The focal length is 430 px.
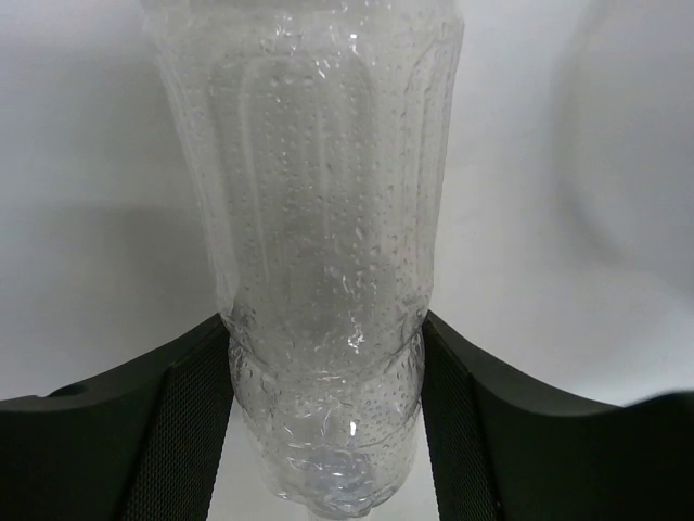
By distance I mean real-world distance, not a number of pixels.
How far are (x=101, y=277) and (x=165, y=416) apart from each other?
0.067 metres

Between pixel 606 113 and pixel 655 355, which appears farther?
pixel 655 355

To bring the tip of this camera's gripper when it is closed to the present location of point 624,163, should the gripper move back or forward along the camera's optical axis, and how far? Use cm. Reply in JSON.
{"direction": "forward", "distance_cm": 3.8}

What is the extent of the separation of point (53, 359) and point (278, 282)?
94mm

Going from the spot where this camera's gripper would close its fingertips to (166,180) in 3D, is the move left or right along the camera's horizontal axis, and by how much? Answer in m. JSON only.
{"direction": "left", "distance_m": 0.047}

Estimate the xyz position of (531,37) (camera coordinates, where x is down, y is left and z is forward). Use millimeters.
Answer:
(-76, -61, 139)

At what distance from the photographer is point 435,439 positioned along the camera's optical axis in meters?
0.114

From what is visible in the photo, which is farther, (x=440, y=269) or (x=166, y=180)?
(x=440, y=269)

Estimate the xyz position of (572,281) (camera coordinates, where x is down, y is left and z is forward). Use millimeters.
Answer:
(8, -117, 220)

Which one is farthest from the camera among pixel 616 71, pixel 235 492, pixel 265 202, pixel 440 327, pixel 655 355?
pixel 655 355

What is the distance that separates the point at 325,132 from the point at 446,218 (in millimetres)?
91

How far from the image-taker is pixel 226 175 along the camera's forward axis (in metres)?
0.095

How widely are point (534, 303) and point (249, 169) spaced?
0.177 m

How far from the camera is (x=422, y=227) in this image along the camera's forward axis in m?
0.163

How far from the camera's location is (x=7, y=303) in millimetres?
127

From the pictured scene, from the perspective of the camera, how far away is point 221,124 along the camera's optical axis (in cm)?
9.0

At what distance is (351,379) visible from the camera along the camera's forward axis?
11.6 cm

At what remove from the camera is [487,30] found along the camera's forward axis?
0.134 metres

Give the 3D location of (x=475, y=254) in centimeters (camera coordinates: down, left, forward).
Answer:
(-0.5, -5.6, 18.5)

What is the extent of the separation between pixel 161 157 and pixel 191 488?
0.088 m

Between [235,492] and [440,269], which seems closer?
[440,269]

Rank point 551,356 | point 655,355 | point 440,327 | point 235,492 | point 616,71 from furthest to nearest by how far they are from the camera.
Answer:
point 655,355
point 551,356
point 235,492
point 616,71
point 440,327

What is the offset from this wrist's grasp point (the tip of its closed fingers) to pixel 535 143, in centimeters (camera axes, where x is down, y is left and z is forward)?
(-6.4, -7.9, 1.3)

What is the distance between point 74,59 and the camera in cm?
10.2

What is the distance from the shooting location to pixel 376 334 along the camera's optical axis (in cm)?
11.3

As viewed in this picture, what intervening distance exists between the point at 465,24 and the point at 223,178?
0.092 m

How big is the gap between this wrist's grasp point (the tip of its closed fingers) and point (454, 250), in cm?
6.4
